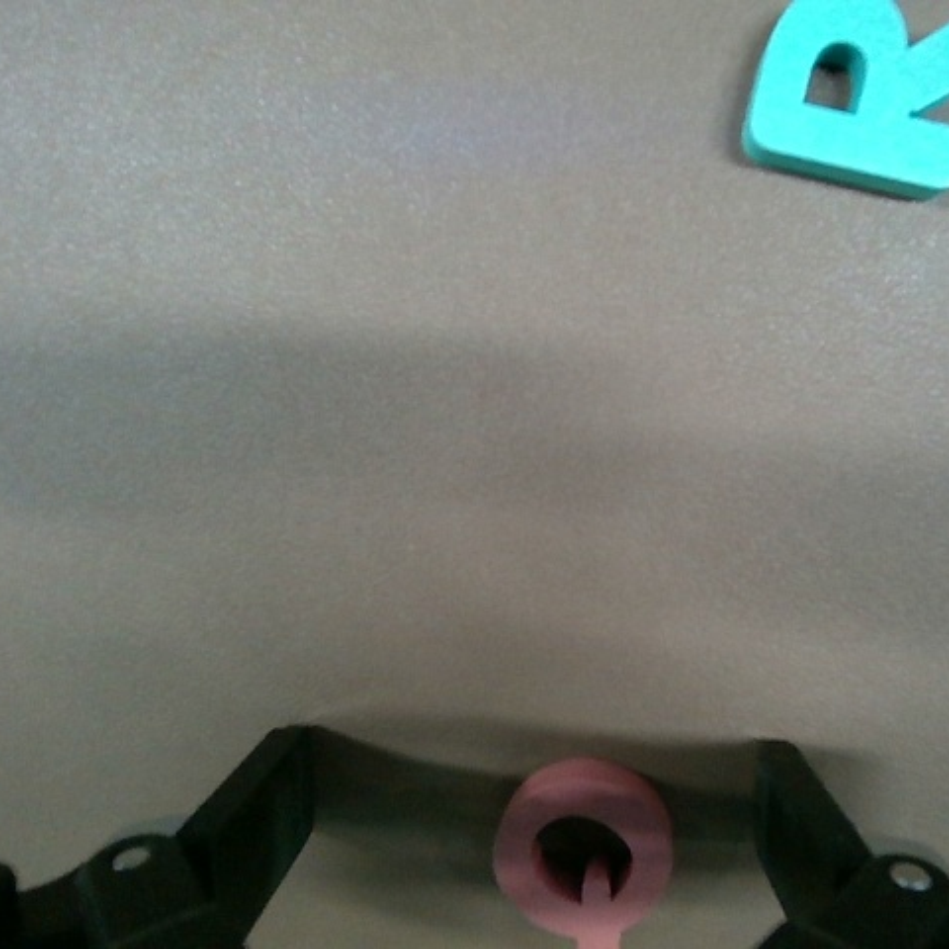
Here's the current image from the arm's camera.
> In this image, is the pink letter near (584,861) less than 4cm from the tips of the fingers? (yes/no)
Yes
